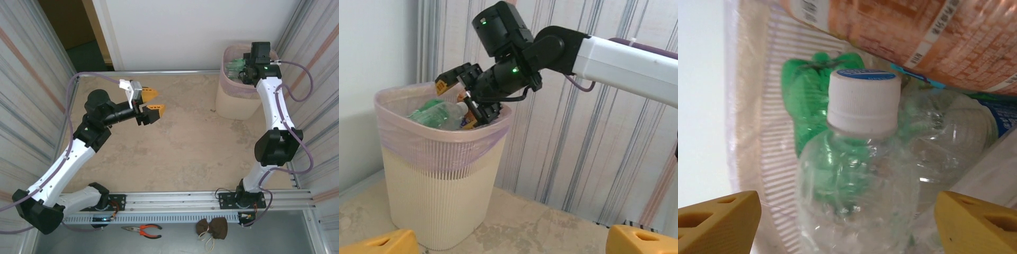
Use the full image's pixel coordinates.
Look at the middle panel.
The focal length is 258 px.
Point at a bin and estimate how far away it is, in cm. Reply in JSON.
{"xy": [438, 192], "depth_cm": 47.0}
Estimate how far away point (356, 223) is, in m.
0.593
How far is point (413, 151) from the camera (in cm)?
44.3
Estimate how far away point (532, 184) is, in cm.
85.0
